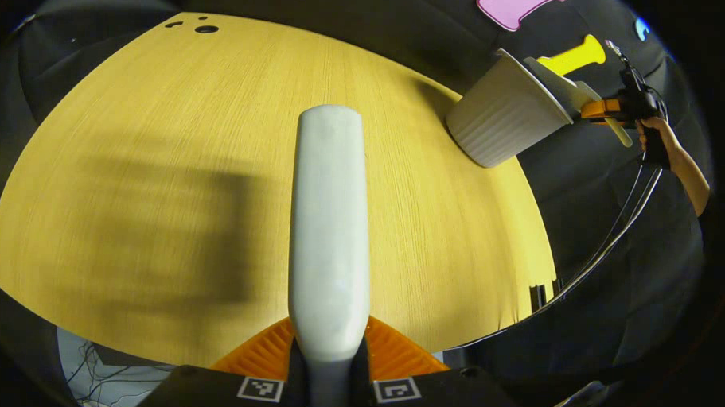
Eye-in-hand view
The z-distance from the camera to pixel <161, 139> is 20.9 centimetres.
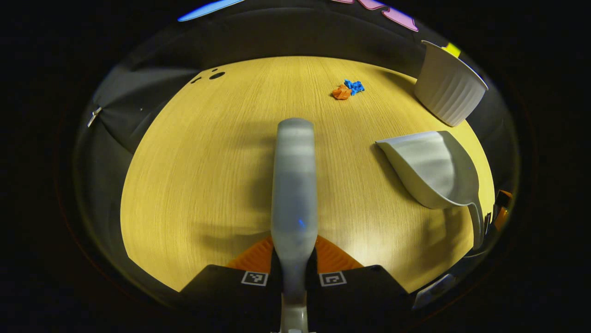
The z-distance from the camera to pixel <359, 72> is 30.8 centimetres.
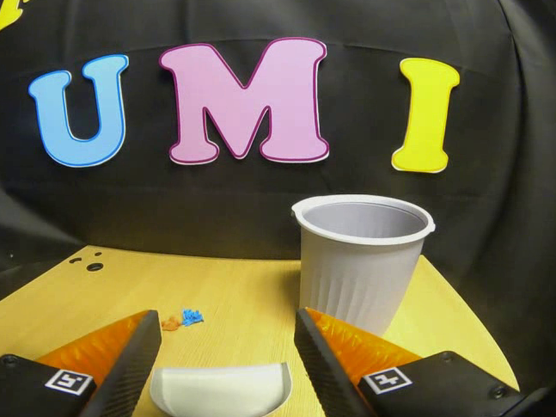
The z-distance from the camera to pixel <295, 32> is 46.7 centimetres.
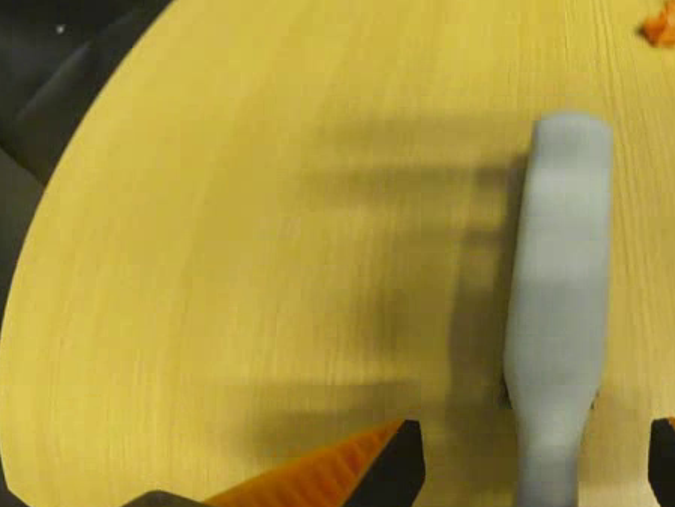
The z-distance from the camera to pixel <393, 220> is 24.9 centimetres.
